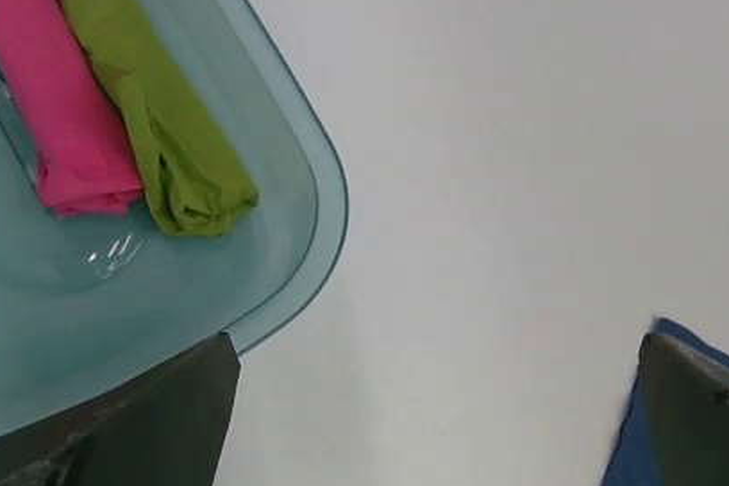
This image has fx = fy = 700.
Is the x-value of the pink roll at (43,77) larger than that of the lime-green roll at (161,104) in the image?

no

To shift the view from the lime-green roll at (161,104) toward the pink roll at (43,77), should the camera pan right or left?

left

